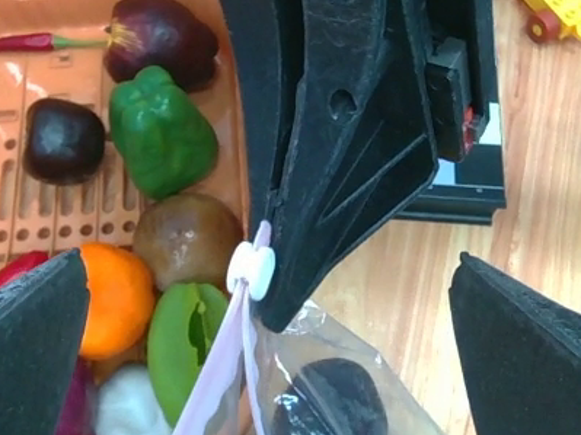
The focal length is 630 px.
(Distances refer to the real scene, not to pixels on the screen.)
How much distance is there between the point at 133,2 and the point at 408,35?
1.127ft

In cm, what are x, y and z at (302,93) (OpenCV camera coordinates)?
(0.3, -3.4, 17.2)

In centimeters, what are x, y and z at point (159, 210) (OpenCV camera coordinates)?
(-9.1, -0.5, 43.5)

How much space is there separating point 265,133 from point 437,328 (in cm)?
31.5

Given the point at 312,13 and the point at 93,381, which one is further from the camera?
the point at 93,381

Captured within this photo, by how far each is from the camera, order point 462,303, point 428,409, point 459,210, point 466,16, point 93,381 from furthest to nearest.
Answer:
point 459,210 → point 428,409 → point 93,381 → point 466,16 → point 462,303

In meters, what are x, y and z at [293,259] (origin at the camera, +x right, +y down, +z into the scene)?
(0.001, 0.012, 0.189)

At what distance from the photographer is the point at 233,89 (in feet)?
1.612

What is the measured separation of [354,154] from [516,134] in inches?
14.37

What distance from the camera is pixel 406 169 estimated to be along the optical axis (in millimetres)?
211

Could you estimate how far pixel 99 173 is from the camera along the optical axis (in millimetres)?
477

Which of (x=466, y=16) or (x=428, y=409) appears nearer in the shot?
(x=466, y=16)

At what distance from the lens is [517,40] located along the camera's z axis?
0.549 m

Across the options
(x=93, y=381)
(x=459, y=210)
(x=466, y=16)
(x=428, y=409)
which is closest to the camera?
(x=466, y=16)

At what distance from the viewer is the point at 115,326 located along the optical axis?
379 mm

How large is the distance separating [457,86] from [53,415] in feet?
0.445

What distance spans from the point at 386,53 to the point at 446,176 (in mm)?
307

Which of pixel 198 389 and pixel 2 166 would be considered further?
pixel 2 166

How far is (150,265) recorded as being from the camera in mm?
418

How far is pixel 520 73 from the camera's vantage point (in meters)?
0.537

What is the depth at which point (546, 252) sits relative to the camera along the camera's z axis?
480 mm

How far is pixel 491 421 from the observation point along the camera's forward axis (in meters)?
0.124

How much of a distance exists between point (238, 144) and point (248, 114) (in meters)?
0.294
